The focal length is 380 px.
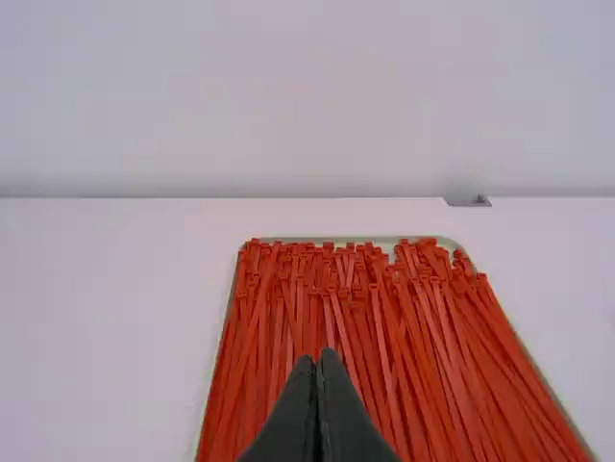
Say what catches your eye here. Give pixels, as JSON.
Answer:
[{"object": "ties", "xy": [384, 328]}]

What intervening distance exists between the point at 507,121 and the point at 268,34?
1.173 ft

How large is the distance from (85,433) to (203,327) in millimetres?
114

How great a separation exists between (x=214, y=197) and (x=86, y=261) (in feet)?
0.69

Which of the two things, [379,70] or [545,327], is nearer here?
[545,327]

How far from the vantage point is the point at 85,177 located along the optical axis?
560 mm

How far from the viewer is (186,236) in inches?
18.39

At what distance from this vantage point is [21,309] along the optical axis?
354 millimetres

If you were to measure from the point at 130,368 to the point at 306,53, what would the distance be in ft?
1.36

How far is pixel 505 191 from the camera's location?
0.60m

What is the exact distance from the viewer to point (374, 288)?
369 mm

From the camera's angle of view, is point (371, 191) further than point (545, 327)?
Yes

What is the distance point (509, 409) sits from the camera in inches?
10.69

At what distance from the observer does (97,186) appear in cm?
56.8

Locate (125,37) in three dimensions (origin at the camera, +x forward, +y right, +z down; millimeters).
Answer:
(466, -239, -248)

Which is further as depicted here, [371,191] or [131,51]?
[371,191]

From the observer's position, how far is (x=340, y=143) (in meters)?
0.55

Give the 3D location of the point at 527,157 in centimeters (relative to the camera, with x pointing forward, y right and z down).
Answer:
(57.1, 32.4, -11.8)
